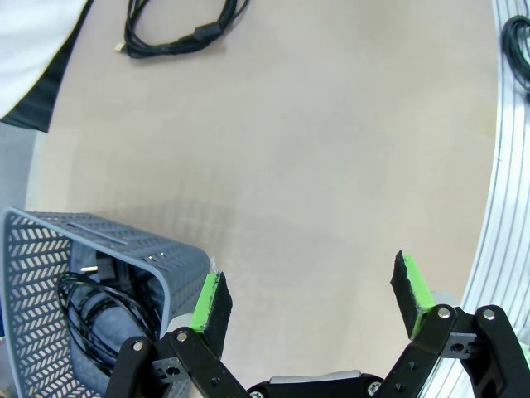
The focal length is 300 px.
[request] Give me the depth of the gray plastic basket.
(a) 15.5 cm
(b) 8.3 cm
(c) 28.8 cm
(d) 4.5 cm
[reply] c
